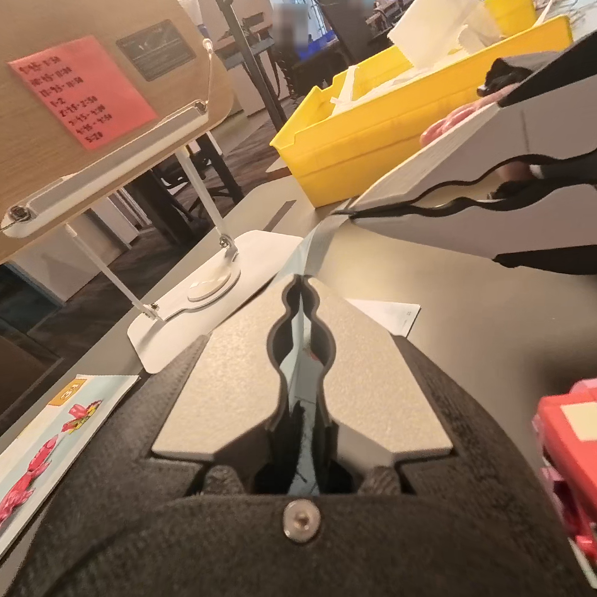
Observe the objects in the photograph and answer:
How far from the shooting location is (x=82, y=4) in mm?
294

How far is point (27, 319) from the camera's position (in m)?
3.287

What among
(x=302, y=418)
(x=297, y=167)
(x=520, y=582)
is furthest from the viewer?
(x=297, y=167)

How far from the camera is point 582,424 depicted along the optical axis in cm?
6.2

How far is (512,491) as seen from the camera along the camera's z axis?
5.6 cm

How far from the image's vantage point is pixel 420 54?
40.9 cm

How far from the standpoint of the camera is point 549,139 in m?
0.114

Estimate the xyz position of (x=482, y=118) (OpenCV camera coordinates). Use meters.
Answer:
(0.068, -0.066, 0.115)

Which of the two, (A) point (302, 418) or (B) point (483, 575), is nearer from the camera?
(B) point (483, 575)

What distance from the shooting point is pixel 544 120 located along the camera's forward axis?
112 millimetres

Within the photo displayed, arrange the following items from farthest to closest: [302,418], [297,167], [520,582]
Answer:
1. [297,167]
2. [302,418]
3. [520,582]

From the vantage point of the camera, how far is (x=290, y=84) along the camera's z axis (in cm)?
370.3

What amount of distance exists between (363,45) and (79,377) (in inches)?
88.09

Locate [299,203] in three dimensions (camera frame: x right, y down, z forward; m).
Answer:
(0.004, -0.147, 0.489)

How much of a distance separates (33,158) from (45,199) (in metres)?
0.045

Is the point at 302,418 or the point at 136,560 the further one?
the point at 302,418

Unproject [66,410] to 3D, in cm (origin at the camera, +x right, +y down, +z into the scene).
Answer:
(-24.0, 11.8, 32.6)

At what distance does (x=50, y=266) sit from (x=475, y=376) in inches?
161.63

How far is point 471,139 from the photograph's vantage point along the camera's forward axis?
0.384ft

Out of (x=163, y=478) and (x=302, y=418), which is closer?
(x=163, y=478)

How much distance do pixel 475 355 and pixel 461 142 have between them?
0.116 meters

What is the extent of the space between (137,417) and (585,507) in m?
0.099

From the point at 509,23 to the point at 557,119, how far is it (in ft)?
1.384
